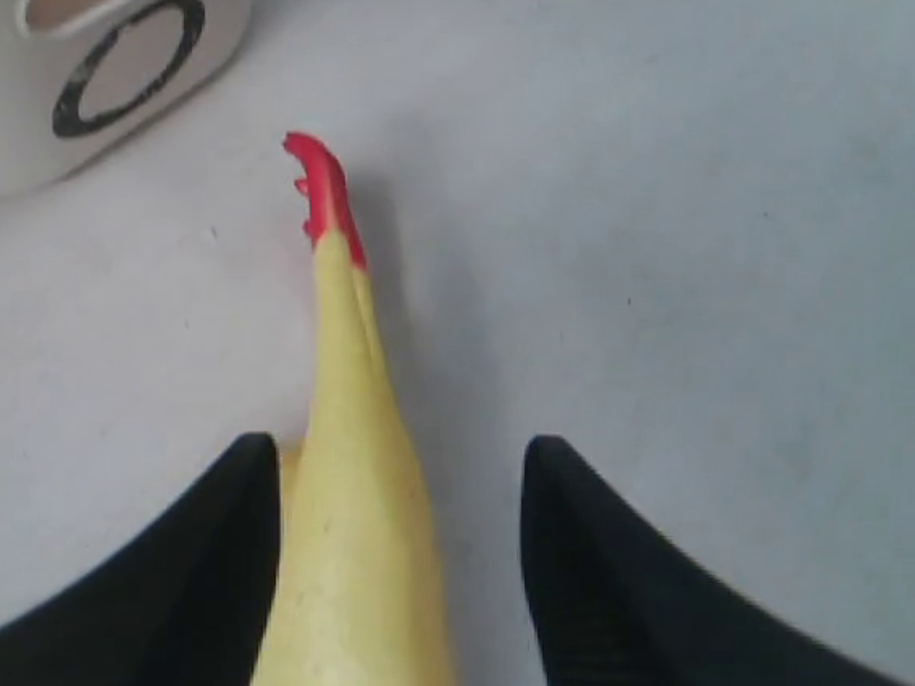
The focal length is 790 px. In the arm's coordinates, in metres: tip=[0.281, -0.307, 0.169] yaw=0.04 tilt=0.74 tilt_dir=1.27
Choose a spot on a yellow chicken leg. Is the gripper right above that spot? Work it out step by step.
Yellow chicken leg: at (360, 493)
Spot straight below the gripper: (252, 528)
Error right in the picture: about 0.018 m
Error up in the picture: about 0.006 m
Picture right, in the arm's axes = (cos(yaw), sin(yaw)) = (cos(0.04), sin(0.04)) = (0.999, 0.040)
Picture up, in the arm's axes = (-sin(yaw), cos(yaw)) = (-0.040, 0.999)
Move = error right * picture right + error up * picture up = 0.018 * (0.999, 0.040) + 0.006 * (-0.040, 0.999) = (0.018, 0.007) m
Target = tip + move = (0.281, -0.307) + (0.018, 0.007) = (0.299, -0.300) m
Length of the move = sqrt(0.018^2 + 0.007^2) = 0.019 m
Lined up (within 0.02 m)? 0.019 < 0.02, so yes
